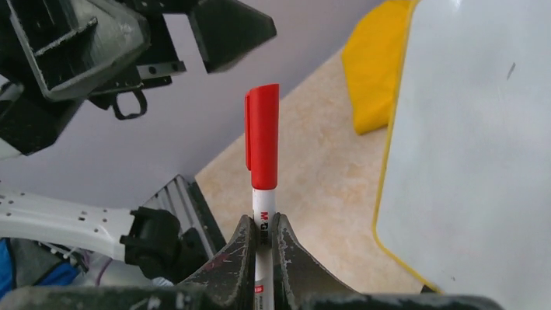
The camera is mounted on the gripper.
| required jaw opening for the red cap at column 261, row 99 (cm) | 1.2 |
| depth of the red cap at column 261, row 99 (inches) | 4.9 |
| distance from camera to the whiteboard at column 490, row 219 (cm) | 27.4 |
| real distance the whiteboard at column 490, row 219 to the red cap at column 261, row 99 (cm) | 24.4 |
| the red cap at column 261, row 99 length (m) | 0.039 |
